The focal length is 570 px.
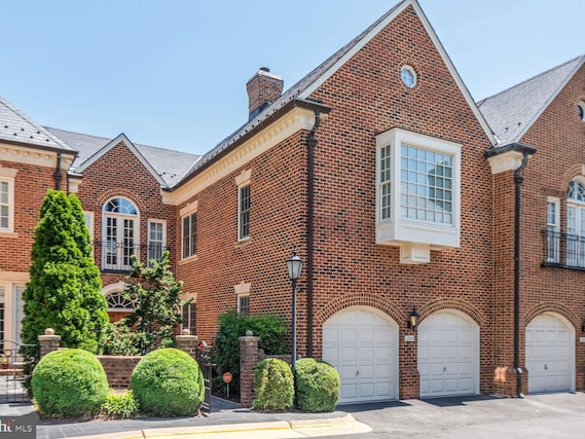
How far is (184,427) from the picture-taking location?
394 inches

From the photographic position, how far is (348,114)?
46.7 feet

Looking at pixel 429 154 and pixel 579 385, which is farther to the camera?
pixel 579 385

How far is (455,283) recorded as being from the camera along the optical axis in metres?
15.5

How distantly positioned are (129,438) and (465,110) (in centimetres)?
1227

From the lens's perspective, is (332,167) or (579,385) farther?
(579,385)

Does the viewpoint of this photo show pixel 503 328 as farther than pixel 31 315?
Yes

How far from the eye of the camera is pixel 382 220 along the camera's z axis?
1415cm

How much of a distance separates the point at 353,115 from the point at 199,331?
9.38m

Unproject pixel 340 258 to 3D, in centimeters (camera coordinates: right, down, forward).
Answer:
(116, 94, 1365)

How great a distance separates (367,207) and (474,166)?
4.13 meters

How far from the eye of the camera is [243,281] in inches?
639

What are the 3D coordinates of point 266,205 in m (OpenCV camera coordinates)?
(-0.68, -0.38, 15.05)

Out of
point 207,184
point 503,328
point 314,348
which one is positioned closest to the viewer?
point 314,348

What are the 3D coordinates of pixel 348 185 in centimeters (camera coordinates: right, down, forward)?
(137, -84, 1400)

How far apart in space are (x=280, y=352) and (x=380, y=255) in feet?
11.5

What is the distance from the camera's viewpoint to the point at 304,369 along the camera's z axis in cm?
1194

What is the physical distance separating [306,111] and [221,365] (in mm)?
6318

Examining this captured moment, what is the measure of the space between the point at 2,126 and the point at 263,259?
905 centimetres

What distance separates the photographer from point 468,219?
16.0m

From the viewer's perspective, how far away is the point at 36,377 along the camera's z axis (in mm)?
10177

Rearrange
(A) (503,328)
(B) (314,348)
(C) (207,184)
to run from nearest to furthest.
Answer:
1. (B) (314,348)
2. (A) (503,328)
3. (C) (207,184)

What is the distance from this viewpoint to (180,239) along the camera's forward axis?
22.1 metres
